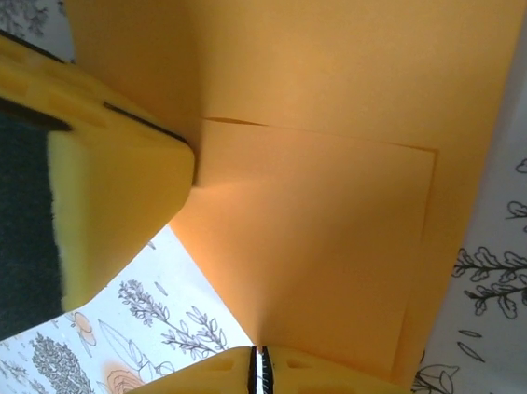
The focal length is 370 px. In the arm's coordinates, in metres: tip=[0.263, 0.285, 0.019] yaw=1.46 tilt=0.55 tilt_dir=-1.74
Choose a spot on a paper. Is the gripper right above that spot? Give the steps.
Paper: pixel (297, 216)
Where the gripper would land: (272, 346)
Offset right in the picture ~ 0.007 m
Offset up in the picture ~ 0.039 m
Picture right, in the arm's axes = (cos(yaw), sin(yaw)) = (cos(1.46), sin(1.46)) = (0.111, 0.994)
Picture up, in the arm's axes = (-sin(yaw), cos(yaw)) = (-0.994, 0.111)
Move = offset right * picture right + offset up * picture up = 0.007 * (0.111, 0.994) + 0.039 * (-0.994, 0.111) = (-0.038, 0.011) m
Target = tip + move = (0.263, 0.285) + (-0.038, 0.011) = (0.225, 0.296) m
Length of the move = sqrt((-0.038)**2 + 0.011**2) = 0.040 m
Lined up (within 0.02 m)? 0.040 >= 0.02, so no
